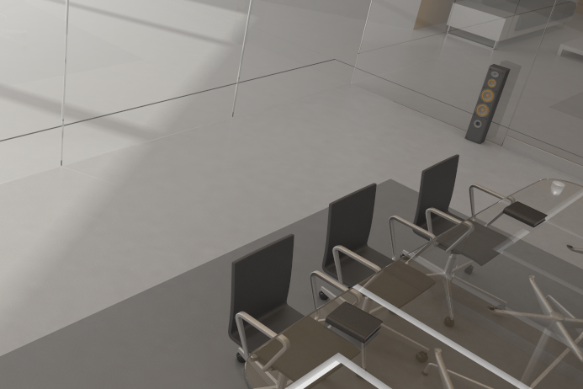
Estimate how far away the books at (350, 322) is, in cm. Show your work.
Opposite edges: (332, 311), (374, 333)
Actual size ~ 19.9 cm
Size in the image = sqrt((374 - 332)**2 + (333 - 311)**2) = 47 px
Focal length ~ 750 px
Distance from the camera = focal length * actual size / size in the image = 750 * 19.9 / 47 = 317.6 cm
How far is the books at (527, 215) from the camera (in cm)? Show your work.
Opposite edges: (507, 205), (543, 222)
Actual size ~ 21.4 cm
Size in the image = sqrt((543 - 507)**2 + (222 - 205)**2) = 40 px
Distance from the camera = focal length * actual size / size in the image = 750 * 21.4 / 40 = 401.2 cm
